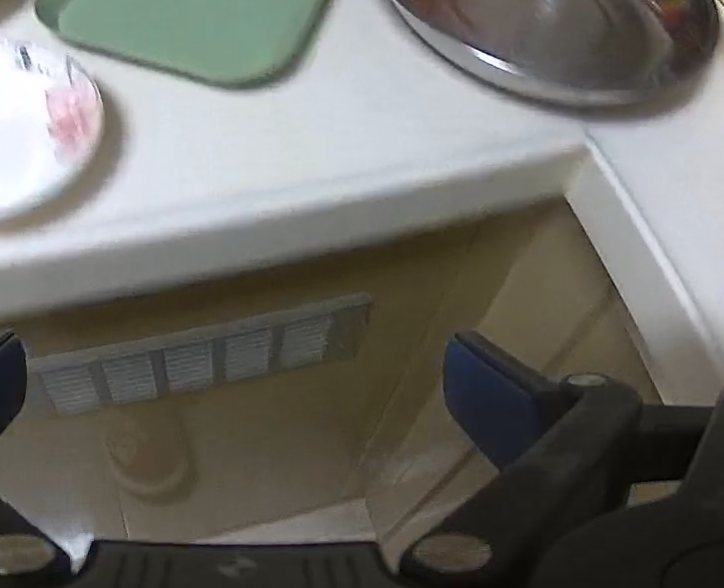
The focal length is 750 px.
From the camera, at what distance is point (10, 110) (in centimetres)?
30.1

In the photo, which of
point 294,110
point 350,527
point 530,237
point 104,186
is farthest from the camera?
point 350,527

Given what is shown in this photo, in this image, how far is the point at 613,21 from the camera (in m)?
0.401

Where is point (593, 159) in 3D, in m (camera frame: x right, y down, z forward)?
(0.115, -0.062, 0.349)

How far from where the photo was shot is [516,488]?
7.8cm

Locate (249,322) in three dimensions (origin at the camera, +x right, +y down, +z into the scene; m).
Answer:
(-0.066, 0.017, 0.432)

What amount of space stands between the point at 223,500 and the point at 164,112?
22.32 inches

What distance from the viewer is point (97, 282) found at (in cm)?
30.3

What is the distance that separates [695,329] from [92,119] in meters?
0.278

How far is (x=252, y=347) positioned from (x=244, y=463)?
0.856ft

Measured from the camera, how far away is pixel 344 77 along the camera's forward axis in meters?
0.349

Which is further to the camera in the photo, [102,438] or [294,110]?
[102,438]

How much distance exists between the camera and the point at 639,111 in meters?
0.367

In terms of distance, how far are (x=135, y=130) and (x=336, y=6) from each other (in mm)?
136

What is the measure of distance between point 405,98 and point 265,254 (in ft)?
0.333

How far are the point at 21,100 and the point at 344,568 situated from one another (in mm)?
305

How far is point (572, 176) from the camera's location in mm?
365

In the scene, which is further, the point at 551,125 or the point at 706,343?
the point at 551,125

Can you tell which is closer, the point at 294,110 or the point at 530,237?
the point at 294,110

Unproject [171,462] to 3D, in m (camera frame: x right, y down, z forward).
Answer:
(-0.160, 0.150, 0.620)

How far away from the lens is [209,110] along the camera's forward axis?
1.069 ft

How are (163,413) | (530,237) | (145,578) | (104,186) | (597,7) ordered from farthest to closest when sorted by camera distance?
(163,413) → (530,237) → (597,7) → (104,186) → (145,578)

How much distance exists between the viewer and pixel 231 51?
1.120 ft
